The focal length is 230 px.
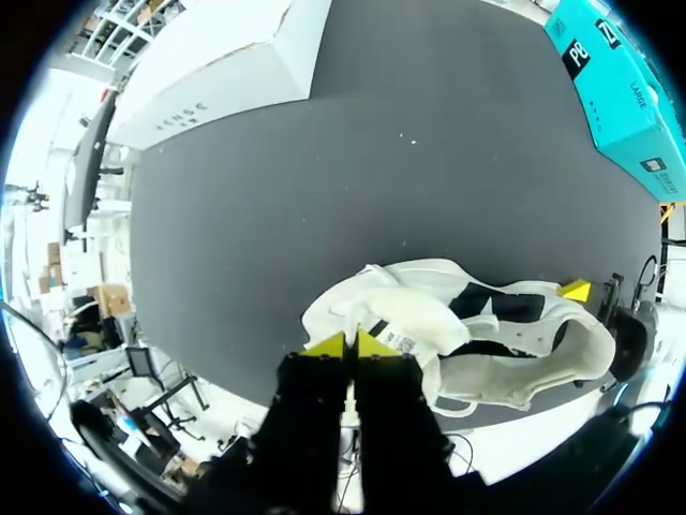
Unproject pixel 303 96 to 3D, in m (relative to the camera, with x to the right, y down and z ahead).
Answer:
(-0.049, -0.175, 0.205)

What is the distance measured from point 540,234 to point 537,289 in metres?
0.06

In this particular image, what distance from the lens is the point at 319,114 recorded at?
0.692 ft

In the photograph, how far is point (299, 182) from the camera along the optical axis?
221 mm

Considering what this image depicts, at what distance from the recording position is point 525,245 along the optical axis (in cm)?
18.3

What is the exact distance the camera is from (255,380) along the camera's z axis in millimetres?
254

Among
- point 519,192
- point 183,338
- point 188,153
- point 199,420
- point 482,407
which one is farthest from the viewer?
point 199,420

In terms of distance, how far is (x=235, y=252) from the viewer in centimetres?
24.1

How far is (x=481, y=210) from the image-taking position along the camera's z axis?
7.50 inches

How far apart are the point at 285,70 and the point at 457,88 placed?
0.18 metres

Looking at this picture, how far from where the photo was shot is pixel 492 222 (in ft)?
0.62

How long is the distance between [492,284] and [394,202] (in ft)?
0.43

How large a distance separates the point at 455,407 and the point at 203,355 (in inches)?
14.36

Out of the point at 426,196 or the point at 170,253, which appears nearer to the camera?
the point at 426,196

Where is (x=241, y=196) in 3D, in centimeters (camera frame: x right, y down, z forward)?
(-12.2, -6.4, 23.4)

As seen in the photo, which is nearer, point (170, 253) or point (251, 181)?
point (251, 181)

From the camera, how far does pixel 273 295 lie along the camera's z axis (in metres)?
0.23

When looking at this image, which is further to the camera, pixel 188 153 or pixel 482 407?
pixel 188 153

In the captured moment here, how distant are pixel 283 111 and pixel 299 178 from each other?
92 mm

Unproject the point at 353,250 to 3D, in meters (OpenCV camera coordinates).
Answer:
(0.005, -0.002, 0.216)

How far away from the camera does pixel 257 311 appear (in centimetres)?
24.1

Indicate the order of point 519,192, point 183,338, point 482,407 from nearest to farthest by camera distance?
point 519,192 < point 482,407 < point 183,338

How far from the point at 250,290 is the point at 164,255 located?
0.602 ft
